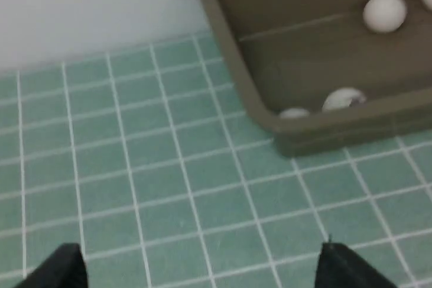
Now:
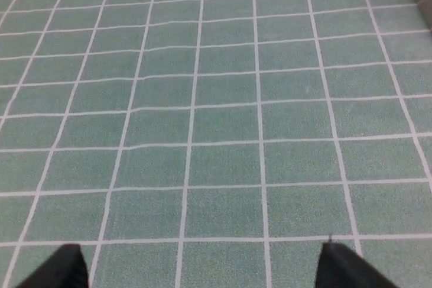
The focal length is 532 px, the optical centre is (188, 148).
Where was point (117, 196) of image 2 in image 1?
out of view
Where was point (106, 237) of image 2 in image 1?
out of view
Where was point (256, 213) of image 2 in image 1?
out of view
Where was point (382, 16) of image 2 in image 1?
[233, 124]
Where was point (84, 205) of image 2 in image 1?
out of view
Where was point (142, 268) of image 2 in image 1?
out of view
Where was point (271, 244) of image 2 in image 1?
out of view
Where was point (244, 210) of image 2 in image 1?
out of view
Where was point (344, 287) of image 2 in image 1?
on the gripper
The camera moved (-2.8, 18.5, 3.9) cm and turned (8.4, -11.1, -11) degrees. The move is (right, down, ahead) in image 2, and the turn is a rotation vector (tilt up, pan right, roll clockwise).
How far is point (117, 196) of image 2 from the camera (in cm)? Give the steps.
Same point in image 1: out of view, so can't triangulate
Depth by eye: about 35.1 cm
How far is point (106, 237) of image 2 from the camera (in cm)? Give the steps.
Same point in image 1: out of view, so can't triangulate
Depth by eye: about 32.7 cm
